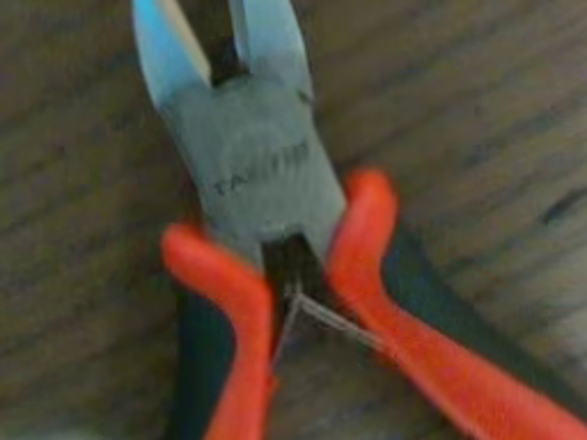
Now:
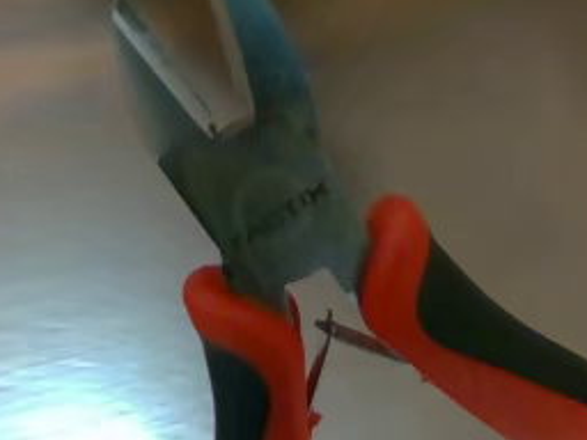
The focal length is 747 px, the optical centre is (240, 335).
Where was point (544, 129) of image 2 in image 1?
out of view
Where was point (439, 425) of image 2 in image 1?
[423, 101]
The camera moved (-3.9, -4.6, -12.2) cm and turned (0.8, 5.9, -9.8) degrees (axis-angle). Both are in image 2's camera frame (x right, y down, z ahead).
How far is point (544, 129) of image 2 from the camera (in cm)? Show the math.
In image 1: out of view, so can't triangulate
Depth by eye: about 18.0 cm
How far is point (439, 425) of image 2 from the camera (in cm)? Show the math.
In image 1: (423, 101)
Lens distortion: small
Without the rotation = (423, 101) rotated by (-0.8, -5.9, 9.8) degrees = (378, 145)
Parallax in y = 145 - 425 = -280 px
Pixels from centre = 145 - 335 = -190 px
Depth = (focal length * move down - pixels from centre * move ahead) / parallax = (747 * (-4.6) - (-190) * (-12.2)) / (-280) = (-3436.2 - 2318) / (-280) = -5754.2 / (-280) = 20.6 cm
